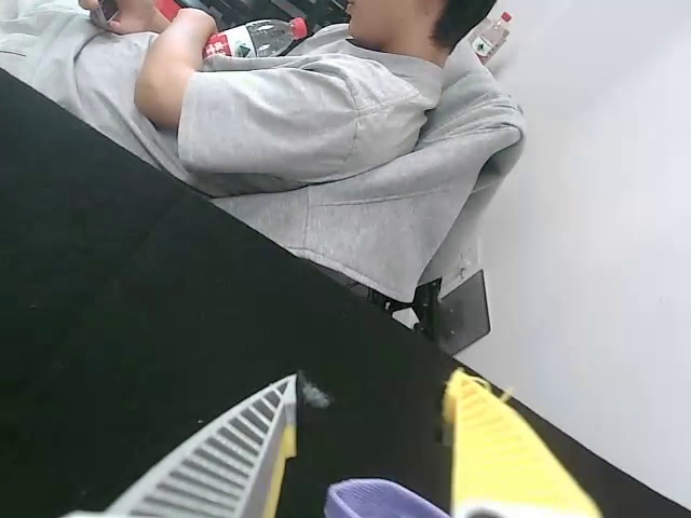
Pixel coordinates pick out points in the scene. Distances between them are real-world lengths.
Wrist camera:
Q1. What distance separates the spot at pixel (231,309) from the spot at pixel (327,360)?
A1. 101 mm

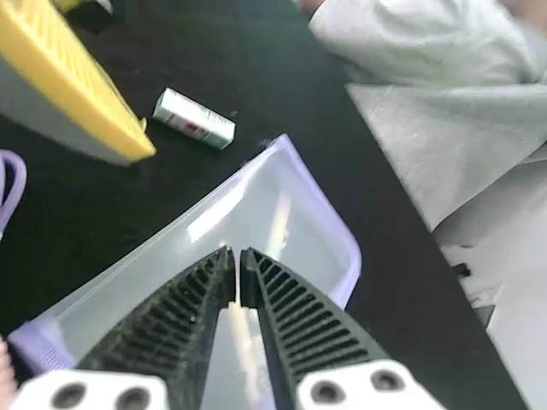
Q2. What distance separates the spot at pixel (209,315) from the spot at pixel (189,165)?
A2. 191 mm

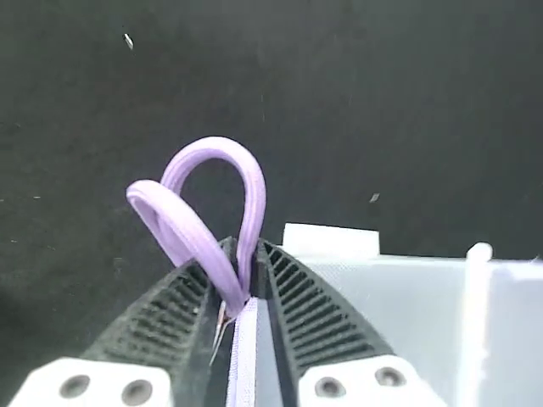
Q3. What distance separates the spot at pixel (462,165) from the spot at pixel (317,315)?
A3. 217 mm

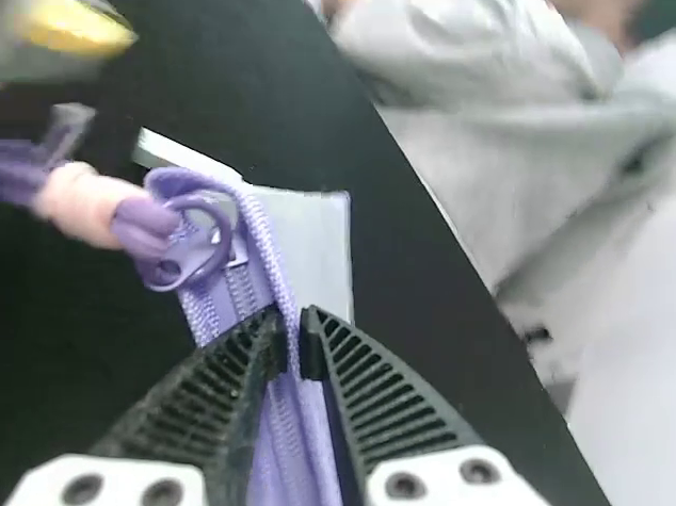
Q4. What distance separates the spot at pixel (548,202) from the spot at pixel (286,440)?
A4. 516 mm

